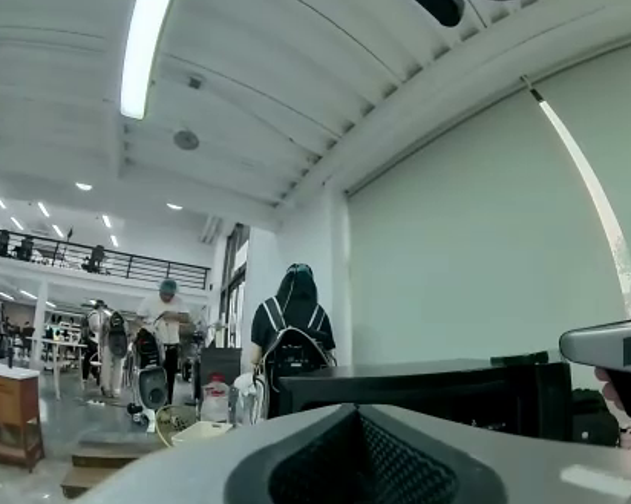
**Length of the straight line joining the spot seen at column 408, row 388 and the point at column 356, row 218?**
Estimated: 79 in.

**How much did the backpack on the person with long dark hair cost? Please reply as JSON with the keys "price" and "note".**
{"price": null, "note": "The photo doesn't show what the backpack cost, so I can't tell."}

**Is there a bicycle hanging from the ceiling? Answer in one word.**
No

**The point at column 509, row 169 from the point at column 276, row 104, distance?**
I'd say 71 in.

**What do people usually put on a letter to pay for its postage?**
A stamp

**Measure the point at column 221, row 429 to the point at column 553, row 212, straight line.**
That's roughly 86 in.

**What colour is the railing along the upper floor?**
Black

